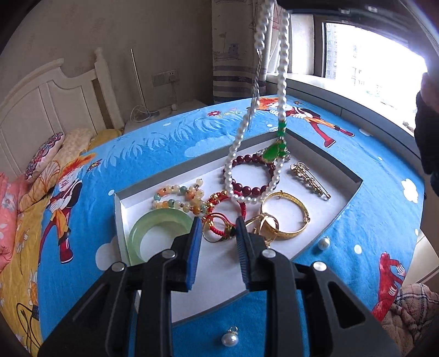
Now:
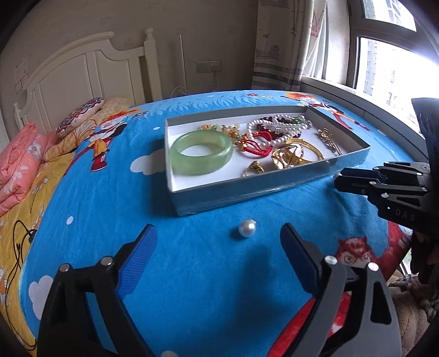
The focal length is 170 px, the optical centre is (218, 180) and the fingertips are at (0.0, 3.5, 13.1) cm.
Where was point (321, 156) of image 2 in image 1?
[306, 211]
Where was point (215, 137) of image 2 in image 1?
[174, 216]
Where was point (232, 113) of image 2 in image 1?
[191, 164]
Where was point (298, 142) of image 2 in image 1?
[277, 195]
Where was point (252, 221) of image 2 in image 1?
[234, 333]
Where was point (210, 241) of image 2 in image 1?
[198, 349]
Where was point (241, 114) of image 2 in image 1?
[202, 163]
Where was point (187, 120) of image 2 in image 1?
[140, 188]
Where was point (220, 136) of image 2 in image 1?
[179, 216]
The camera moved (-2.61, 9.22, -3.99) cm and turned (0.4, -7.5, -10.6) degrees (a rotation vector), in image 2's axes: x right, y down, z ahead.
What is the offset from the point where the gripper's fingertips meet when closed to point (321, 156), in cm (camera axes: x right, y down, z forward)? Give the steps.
Same point in image 1: (306, 211)
Lens distortion: too large to triangulate
Estimated depth ≈ 20.2 cm
Right of the camera ≈ 14.3 cm
Down from the camera ≈ -3.4 cm
Offset = (right, down, depth) - fingertips = (14.3, -3.4, 20.2) - (0.0, 3.5, 13.1) = (14.3, -6.9, 7.1) cm
Between the fingers? no
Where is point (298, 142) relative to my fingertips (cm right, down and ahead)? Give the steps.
Same point in image 1: (277, 195)
Lens distortion: too large to triangulate
Estimated depth ≈ 23.1 cm
Right of the camera ≈ 12.0 cm
Down from the camera ≈ -5.8 cm
Offset = (right, down, depth) - fingertips = (12.0, -5.8, 23.1) - (0.0, 3.5, 13.1) = (12.0, -9.3, 10.0) cm
Between the fingers? no
